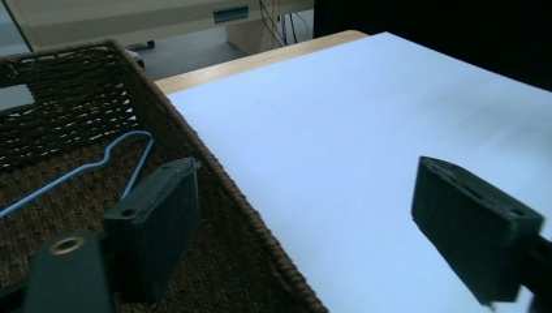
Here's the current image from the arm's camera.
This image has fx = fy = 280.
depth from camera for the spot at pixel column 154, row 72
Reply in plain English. The depth of the spot at pixel column 154, row 72 is 67.7 inches.
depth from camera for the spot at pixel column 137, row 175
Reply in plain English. The depth of the spot at pixel column 137, row 175 is 12.3 inches.
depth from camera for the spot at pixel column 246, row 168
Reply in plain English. The depth of the spot at pixel column 246, row 168 is 13.2 inches.
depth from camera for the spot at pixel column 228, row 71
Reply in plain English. The depth of the spot at pixel column 228, row 71 is 21.7 inches.
